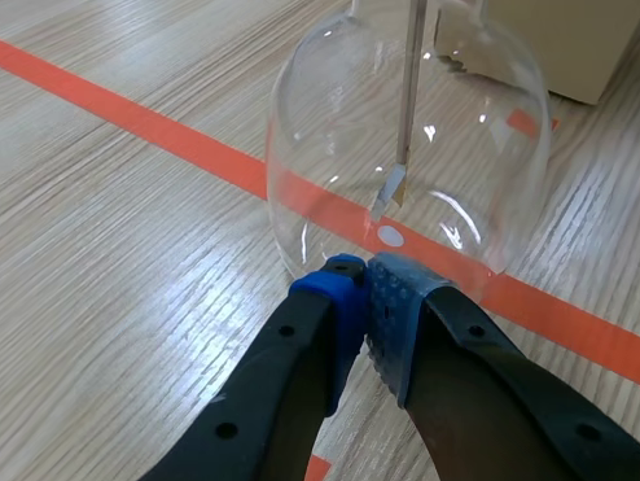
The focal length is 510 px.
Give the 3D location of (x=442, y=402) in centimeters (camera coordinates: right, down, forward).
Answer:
(2.7, 3.5, 10.9)

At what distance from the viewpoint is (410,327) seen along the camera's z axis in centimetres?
11.9

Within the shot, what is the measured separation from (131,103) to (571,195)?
23.1cm

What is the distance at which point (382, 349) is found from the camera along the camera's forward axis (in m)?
0.137

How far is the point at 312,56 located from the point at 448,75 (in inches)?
1.51

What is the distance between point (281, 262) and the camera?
0.207 m

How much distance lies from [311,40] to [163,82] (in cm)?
17.6

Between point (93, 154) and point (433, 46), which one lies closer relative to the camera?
point (433, 46)

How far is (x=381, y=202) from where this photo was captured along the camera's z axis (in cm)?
15.1

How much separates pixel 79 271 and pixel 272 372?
14.6 cm

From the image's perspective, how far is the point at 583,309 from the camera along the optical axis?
190mm

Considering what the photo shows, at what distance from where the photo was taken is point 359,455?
156mm

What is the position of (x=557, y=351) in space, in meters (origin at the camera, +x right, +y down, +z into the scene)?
(0.085, 0.040, 0.178)

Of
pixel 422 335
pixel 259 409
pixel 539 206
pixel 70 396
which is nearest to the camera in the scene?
pixel 259 409

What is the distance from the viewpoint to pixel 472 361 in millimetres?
95

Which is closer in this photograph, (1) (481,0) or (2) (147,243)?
(1) (481,0)

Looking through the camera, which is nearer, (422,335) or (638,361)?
(422,335)

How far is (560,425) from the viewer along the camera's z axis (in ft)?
0.245

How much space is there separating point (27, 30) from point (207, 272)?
0.253 meters

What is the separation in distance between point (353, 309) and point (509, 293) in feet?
0.300

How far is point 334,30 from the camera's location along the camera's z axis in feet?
0.452

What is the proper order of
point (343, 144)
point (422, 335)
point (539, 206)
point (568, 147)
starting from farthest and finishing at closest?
1. point (568, 147)
2. point (539, 206)
3. point (343, 144)
4. point (422, 335)

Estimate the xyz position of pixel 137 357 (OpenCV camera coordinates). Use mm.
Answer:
(-65, 42, 180)
